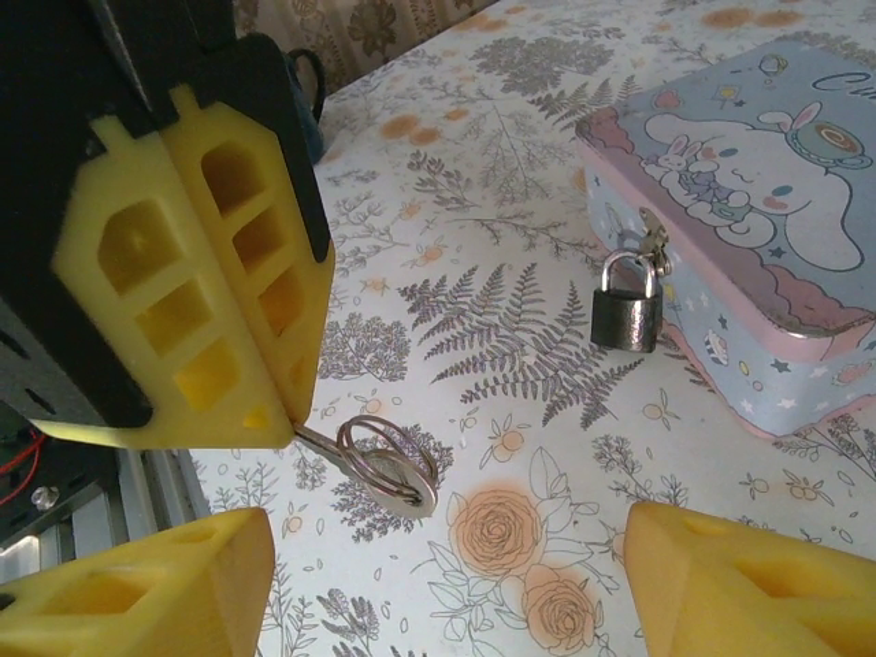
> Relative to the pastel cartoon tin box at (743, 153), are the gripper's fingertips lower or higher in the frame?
lower
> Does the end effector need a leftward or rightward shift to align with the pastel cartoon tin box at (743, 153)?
right
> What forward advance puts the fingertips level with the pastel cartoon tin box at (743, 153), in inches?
6.9
